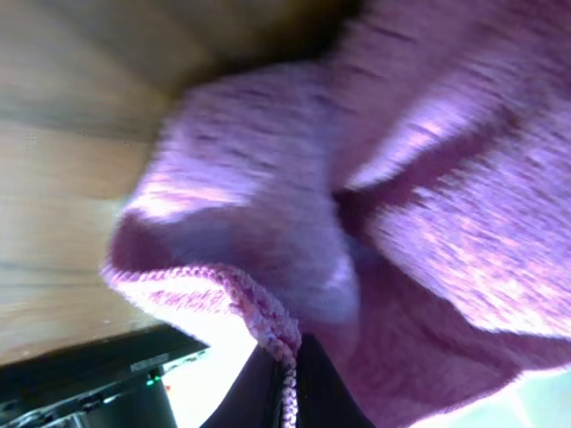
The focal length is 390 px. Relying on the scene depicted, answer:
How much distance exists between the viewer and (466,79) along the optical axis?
7.4 centimetres

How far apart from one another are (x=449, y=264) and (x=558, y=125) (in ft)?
0.133

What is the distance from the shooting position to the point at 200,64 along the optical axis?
0.242ft

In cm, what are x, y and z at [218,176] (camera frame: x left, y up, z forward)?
(1.5, 0.9, 8.8)

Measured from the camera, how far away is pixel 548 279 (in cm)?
8.4

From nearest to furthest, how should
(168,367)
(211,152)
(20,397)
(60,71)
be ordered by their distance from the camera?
(60,71) → (211,152) → (20,397) → (168,367)

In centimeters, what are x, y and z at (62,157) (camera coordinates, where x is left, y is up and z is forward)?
(4.7, 1.2, 8.1)

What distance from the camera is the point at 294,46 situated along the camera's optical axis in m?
0.080

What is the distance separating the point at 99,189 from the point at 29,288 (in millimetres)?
68

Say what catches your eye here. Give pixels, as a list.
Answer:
- cloth [439, 203]

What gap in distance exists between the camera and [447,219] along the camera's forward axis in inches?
3.52

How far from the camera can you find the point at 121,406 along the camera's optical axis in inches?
11.64

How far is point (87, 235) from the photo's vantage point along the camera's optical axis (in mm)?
121

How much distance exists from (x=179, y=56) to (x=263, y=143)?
0.024 metres

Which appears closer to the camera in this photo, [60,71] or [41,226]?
[60,71]

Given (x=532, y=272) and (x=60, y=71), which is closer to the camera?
(x=60, y=71)

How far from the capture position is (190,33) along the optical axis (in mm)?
66

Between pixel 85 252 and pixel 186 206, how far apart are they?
60 mm
